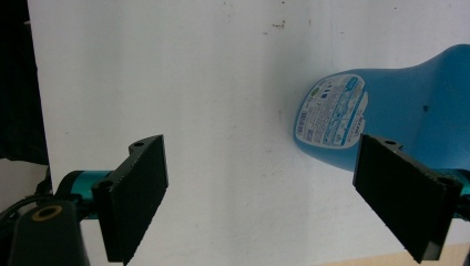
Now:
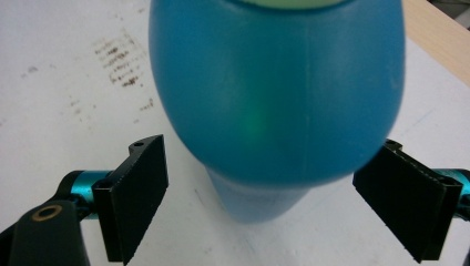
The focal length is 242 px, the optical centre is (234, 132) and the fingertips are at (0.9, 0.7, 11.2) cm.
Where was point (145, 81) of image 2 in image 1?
[287, 1]
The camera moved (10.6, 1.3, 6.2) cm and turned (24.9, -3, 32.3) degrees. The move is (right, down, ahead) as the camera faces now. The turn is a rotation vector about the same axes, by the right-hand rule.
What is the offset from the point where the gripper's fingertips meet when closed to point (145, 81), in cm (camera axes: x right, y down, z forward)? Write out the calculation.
In image 1: (287, 1)
Lens distortion: small
Without the rotation = (287, 1) rotated by (-24.9, 3, -32.3) degrees = (250, 102)
Parallax in x = 250 - 145 = 105 px
Pixels from centre = 250 - 234 = 16 px
Depth = (focal length × move right - pixels from centre × move ahead) / parallax = (242 × 10.6 - 16 × 6.2) / 105 = (2565.2 - 99.2) / 105 = 2466 / 105 = 23.5 cm
Right of the camera = (x - centre x) × depth / focal length = (145 - 234) × 23.5 / 242 = -8.6 cm
Down from the camera = (y - centre y) × depth / focal length = (81 - 132) × 23.5 / 242 = -5.0 cm
From the fingertips = (right, down, depth) - fingertips = (-8.6, -5.0, 23.5) - (0.9, 0.7, 11.2) = (-9.5, -5.7, 12.3) cm
Between the fingers? no
